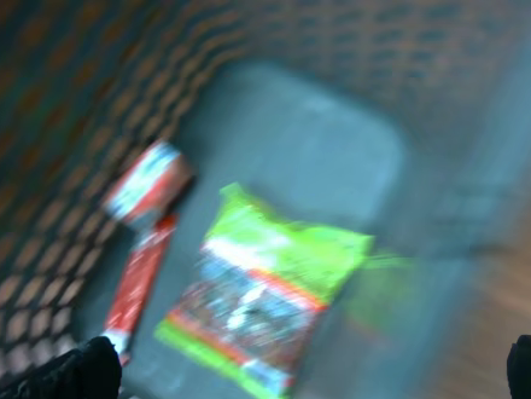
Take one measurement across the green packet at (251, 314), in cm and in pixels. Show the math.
True size: about 15.7 cm
Endpoints: (223, 375), (294, 221)
Size in the image = sqrt((294 - 223)^2 + (375 - 221)^2) = 170 px
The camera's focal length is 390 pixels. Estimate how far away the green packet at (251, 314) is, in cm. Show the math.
Distance from the camera = focal length * true size / size in the image = 390 * 15.7 / 170 = 36.0 cm
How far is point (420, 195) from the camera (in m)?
0.418
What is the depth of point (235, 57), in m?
0.408
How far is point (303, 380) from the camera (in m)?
0.403
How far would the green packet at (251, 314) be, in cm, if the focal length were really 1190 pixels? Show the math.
Distance from the camera = focal length * true size / size in the image = 1190 * 15.7 / 170 = 109.9 cm
